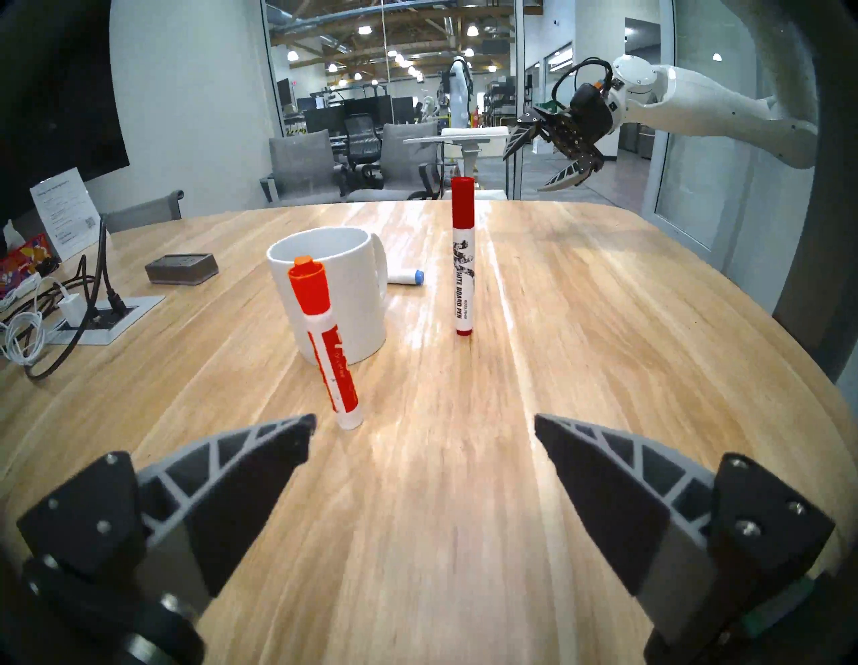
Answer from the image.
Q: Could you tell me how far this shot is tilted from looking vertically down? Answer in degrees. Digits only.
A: 55
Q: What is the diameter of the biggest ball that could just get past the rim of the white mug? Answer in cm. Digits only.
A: 7.6
